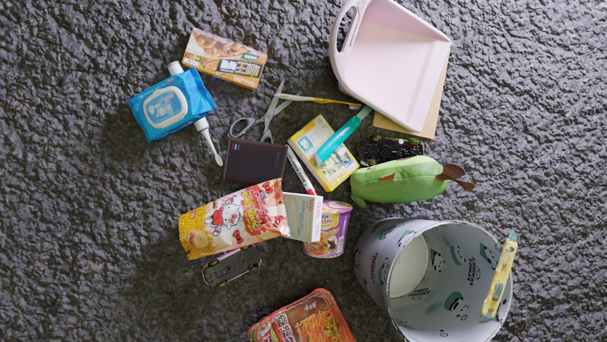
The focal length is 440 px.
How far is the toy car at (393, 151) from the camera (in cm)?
93.3
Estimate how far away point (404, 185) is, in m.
0.813
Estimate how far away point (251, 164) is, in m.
0.869
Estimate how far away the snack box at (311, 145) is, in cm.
90.4
